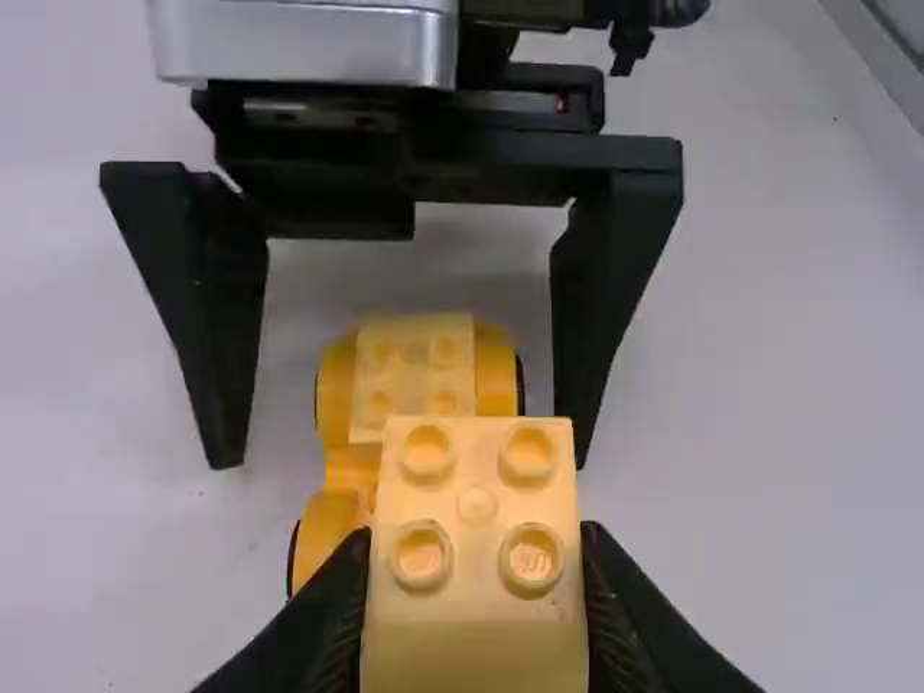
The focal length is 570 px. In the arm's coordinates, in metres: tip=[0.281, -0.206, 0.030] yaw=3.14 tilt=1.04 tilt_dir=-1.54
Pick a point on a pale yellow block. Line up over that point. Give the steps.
Pale yellow block: at (477, 506)
Where the gripper would land: (477, 556)
Offset right in the picture ~ 0.001 m
Offset up in the picture ~ 0.005 m
Picture right, in the arm's axes = (cos(yaw), sin(yaw)) = (cos(3.14), sin(3.14)) = (-1.000, 0.002)
Picture up, in the arm's axes = (-sin(yaw), cos(yaw)) = (-0.002, -1.000)
Move = offset right * picture right + offset up * picture up = 0.001 * (-1.000, 0.002) + 0.005 * (-0.002, -1.000) = (-0.001, -0.005) m
Goal = tip + move = (0.281, -0.206) + (-0.001, -0.005) = (0.280, -0.211) m
Distance to move = sqrt((-0.001)**2 + (-0.005)**2) = 0.005 m
Lined up before moving (within 0.02 m)? 0.005 < 0.02, so yes
